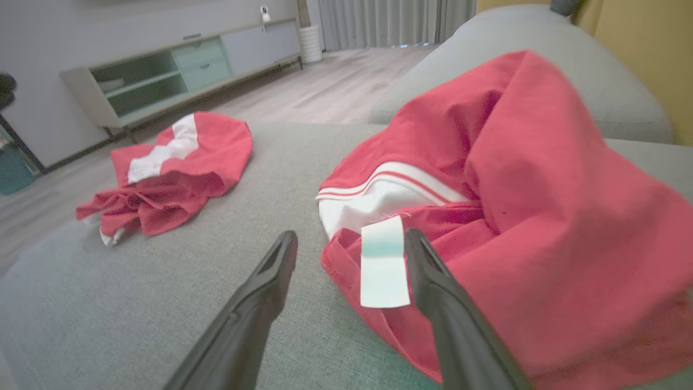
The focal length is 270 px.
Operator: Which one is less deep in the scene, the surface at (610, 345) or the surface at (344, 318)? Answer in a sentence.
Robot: Checking the surface at (610, 345) against the surface at (344, 318), the one with less depth is the surface at (610, 345).
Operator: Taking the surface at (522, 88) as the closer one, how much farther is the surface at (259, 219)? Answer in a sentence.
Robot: The distance from the camera to the surface at (259, 219) exceeds that to the surface at (522, 88) by 10 cm.
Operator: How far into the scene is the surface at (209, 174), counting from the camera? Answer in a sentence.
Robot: The surface at (209, 174) is at a depth of 29 cm.
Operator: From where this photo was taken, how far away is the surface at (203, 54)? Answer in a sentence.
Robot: From the look of it, the surface at (203, 54) is 199 cm from the camera.
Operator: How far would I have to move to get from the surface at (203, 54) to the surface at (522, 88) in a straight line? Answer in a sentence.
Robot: The vector from the surface at (203, 54) to the surface at (522, 88) has a length of 247 cm.
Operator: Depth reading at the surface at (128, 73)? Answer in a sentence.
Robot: The surface at (128, 73) appears at a camera distance of 171 cm.
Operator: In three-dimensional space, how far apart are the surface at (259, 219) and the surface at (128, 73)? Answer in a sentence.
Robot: A straight line from the surface at (259, 219) to the surface at (128, 73) would be 221 cm long.
